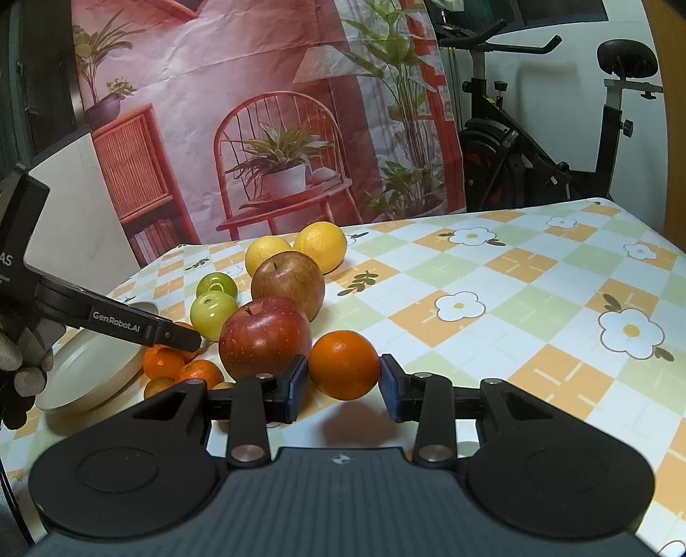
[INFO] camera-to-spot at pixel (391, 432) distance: 0.160 m.
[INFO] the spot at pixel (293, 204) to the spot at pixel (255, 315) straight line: 0.849 m.
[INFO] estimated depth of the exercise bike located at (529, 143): 0.957 m.
